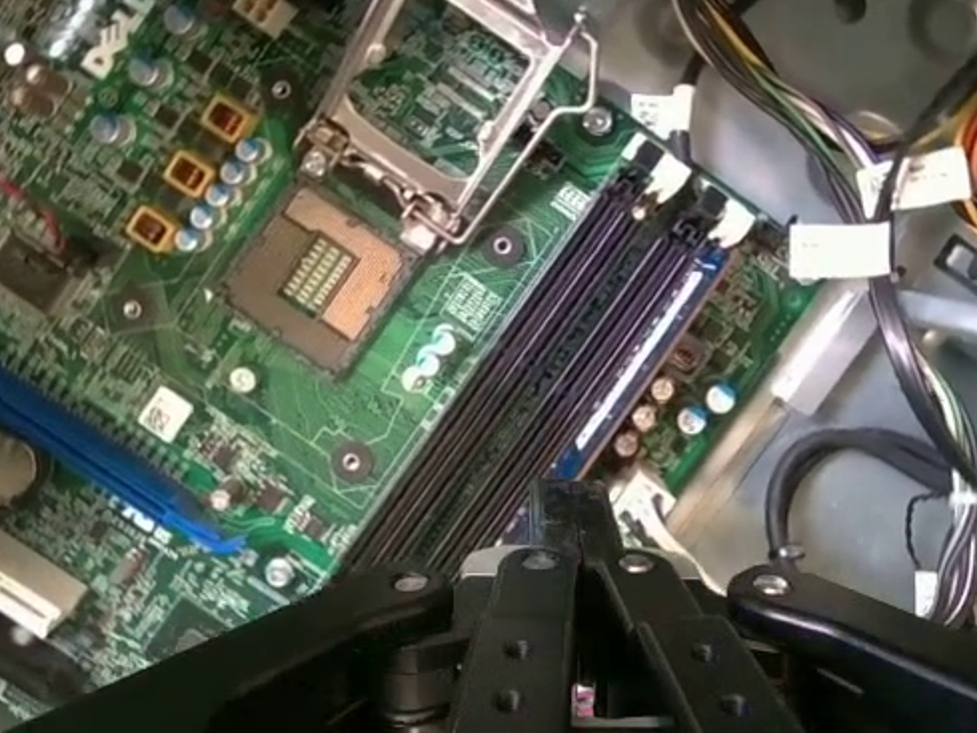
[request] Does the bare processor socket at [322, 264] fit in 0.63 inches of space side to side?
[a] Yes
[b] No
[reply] b
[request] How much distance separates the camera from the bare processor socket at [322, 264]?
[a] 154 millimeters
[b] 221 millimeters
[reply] b
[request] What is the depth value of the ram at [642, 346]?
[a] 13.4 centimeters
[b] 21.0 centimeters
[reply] b
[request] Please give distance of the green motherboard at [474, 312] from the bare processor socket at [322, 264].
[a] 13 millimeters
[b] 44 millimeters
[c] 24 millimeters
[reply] b
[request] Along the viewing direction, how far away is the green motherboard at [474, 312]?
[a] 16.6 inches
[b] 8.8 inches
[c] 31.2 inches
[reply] b
